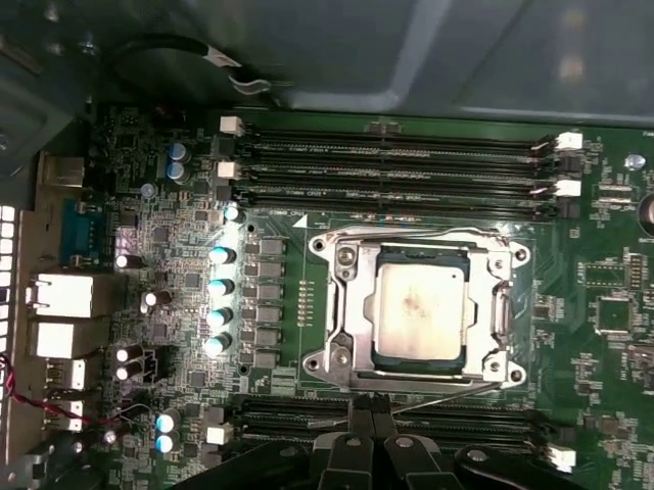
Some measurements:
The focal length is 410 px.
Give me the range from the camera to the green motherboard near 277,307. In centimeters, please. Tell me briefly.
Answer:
Measured from the camera, the green motherboard near 277,307 is 18.2 centimeters away.
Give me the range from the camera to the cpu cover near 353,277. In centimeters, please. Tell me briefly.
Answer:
Measured from the camera, the cpu cover near 353,277 is 18.5 centimeters away.
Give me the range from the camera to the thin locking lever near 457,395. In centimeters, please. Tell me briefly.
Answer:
Measured from the camera, the thin locking lever near 457,395 is 18.5 centimeters away.
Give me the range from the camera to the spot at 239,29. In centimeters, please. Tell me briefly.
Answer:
Measured from the camera, the spot at 239,29 is 13.5 centimeters away.
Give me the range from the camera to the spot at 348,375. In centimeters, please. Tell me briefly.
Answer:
Measured from the camera, the spot at 348,375 is 18.6 centimeters away.
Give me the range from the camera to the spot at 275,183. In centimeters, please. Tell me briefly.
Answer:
Measured from the camera, the spot at 275,183 is 18.9 centimeters away.
